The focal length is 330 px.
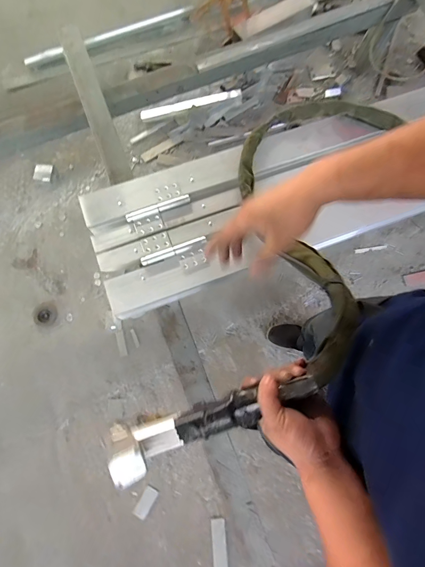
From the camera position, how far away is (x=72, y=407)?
132.2cm

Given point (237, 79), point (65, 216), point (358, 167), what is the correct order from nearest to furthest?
point (358, 167)
point (65, 216)
point (237, 79)

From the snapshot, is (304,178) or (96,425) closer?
(304,178)

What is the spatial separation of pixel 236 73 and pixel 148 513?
79.57 inches

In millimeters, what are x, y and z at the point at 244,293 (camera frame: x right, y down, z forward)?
(142, 46, 1446)

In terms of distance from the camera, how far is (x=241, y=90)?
1.686 metres

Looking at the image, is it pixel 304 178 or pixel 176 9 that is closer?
pixel 304 178

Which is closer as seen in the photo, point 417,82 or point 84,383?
point 84,383

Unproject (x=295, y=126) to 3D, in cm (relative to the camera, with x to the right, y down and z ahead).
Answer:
(25.8, -48.9, 102.0)

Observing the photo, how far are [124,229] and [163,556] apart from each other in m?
1.179

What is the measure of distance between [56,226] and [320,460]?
1517mm

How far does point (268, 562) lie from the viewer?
827 mm

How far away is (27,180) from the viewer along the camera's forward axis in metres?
1.604

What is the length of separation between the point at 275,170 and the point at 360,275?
78.0 cm

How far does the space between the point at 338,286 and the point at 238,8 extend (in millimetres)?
1979

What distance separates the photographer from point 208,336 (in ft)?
4.574

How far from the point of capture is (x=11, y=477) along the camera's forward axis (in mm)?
1245

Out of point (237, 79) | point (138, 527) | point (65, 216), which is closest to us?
point (138, 527)

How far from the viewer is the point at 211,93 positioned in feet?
5.568

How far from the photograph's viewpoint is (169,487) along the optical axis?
1.240m

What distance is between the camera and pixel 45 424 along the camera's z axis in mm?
1312

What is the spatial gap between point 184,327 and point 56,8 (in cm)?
201.3

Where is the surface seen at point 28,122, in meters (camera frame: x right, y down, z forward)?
(-0.701, -0.614, 1.249)
